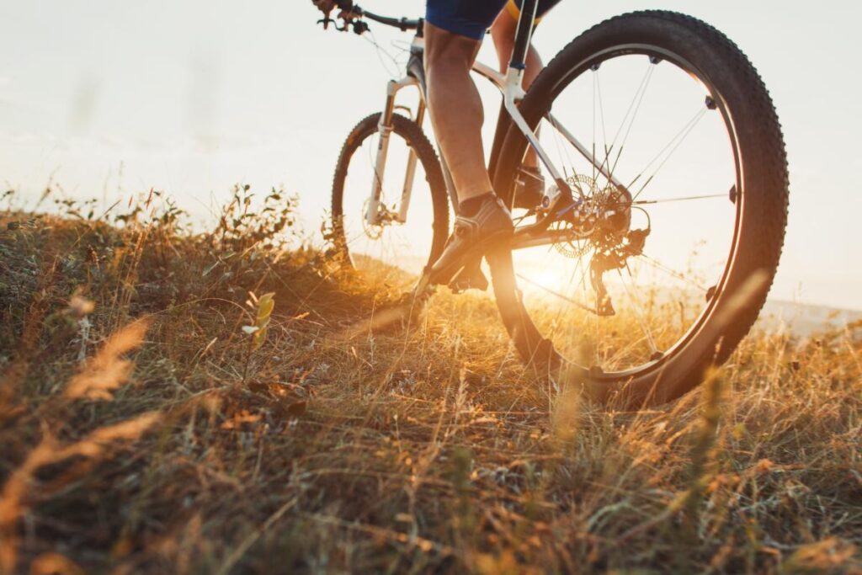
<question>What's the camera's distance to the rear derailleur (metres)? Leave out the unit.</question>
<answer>1.33</answer>
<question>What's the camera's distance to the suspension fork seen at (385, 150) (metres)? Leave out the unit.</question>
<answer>2.12</answer>
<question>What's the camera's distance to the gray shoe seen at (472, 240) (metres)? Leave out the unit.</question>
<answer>1.42</answer>
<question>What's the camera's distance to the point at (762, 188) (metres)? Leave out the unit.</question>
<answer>1.07</answer>
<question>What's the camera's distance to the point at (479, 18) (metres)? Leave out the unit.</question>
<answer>1.39</answer>
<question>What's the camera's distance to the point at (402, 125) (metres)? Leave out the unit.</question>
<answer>2.07</answer>
